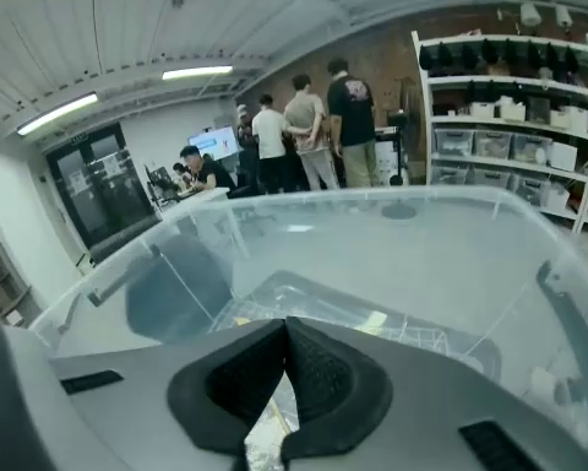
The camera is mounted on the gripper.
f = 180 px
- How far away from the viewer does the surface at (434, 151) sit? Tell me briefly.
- Depth: 1.81m.
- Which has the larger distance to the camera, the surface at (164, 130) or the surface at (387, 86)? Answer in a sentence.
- The more distant is the surface at (164, 130).
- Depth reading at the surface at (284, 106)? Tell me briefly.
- About 3.54m.
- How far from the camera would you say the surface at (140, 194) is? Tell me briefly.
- Maybe 3.74m.
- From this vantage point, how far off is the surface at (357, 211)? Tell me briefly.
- Close to 0.29m.
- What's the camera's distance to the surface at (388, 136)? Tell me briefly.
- Around 2.24m.
